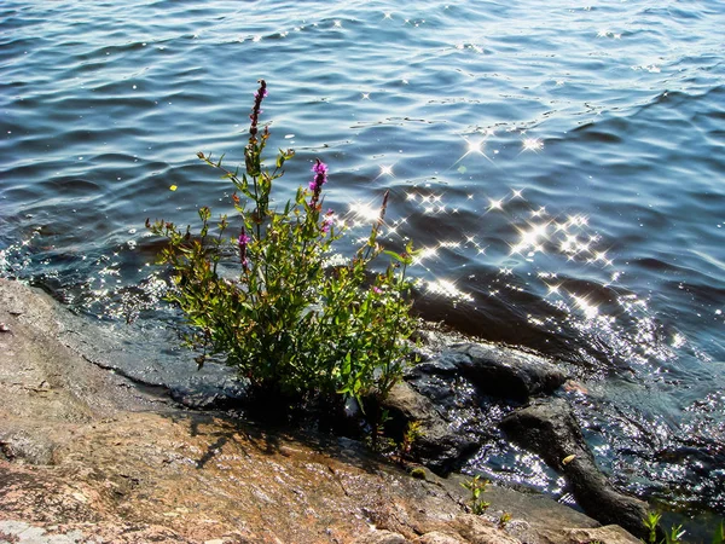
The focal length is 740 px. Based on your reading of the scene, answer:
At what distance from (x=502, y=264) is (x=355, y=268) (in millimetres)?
3518

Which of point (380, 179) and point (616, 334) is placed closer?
point (616, 334)

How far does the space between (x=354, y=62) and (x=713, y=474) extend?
1011cm

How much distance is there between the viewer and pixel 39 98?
11.0m

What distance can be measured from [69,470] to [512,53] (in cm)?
1289

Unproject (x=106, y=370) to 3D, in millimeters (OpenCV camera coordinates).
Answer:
(-1678, 646, 4879)

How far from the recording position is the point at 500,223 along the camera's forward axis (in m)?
8.22

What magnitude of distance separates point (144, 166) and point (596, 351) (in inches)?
224

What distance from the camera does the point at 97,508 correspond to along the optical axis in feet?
8.35

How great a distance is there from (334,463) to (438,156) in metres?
6.41

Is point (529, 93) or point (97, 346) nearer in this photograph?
point (97, 346)

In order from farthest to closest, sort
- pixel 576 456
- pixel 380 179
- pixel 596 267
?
pixel 380 179, pixel 596 267, pixel 576 456

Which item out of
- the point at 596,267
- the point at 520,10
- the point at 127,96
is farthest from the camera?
the point at 520,10

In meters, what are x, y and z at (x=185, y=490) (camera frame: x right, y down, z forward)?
(-0.73, 0.90, 3.08)

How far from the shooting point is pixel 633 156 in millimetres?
10008

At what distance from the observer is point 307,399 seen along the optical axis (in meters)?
4.55

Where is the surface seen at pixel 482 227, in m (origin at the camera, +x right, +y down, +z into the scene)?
(1.31, -0.48, 8.11)

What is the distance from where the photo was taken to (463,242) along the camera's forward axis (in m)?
7.85

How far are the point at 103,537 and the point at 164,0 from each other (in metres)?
17.0

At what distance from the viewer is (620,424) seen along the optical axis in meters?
5.27

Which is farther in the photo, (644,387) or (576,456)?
(644,387)

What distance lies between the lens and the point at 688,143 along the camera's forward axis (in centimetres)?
1058

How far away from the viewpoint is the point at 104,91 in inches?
448
